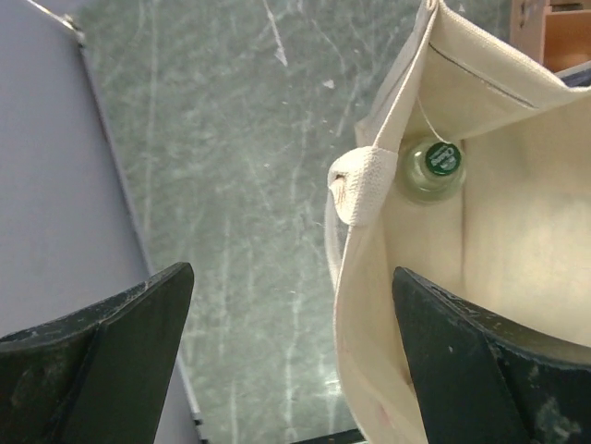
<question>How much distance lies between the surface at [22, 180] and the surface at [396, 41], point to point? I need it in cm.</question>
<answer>47.8</answer>
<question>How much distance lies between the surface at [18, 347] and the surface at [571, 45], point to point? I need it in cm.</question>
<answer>50.8</answer>
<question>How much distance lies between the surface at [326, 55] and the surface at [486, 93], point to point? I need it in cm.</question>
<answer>32.8</answer>
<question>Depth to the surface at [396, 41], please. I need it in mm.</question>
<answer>452</answer>
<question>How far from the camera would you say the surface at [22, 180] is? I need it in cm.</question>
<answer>40.9</answer>
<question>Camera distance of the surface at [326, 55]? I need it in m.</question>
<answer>0.471</answer>
